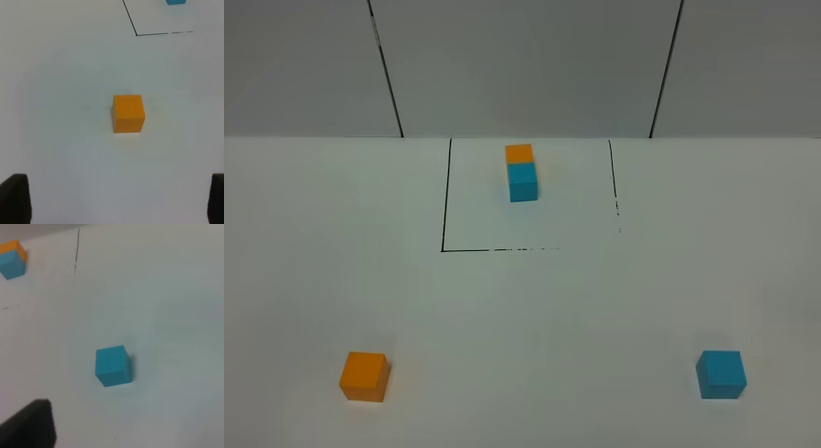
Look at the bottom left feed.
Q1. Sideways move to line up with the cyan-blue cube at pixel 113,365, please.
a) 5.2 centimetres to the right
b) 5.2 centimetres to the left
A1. b) 5.2 centimetres to the left

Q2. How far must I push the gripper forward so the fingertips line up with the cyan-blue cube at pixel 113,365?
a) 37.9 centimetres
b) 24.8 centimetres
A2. b) 24.8 centimetres

